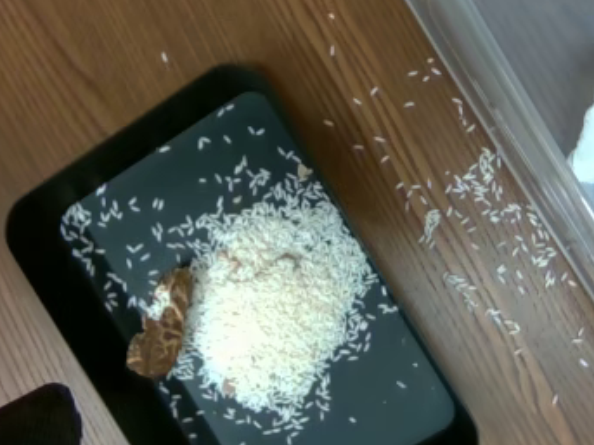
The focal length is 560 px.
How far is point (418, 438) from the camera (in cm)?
36.0
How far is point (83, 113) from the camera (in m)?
0.366
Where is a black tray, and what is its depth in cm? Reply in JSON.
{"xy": [395, 425], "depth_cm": 36.0}
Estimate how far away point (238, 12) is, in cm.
35.1
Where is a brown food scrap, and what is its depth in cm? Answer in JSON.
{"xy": [158, 343], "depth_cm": 34.8}
